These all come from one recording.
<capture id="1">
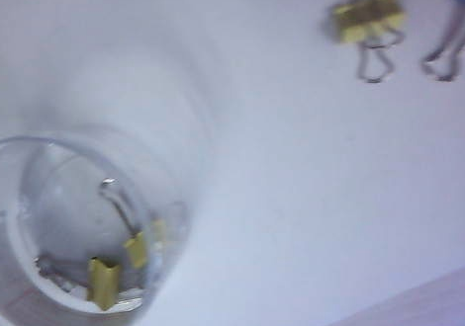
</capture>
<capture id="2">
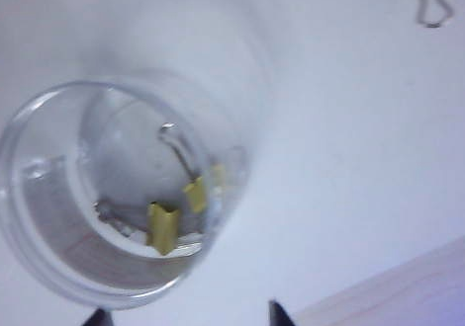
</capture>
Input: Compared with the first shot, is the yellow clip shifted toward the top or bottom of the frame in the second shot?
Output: top
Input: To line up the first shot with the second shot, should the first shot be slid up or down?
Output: up
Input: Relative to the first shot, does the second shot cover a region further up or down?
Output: down
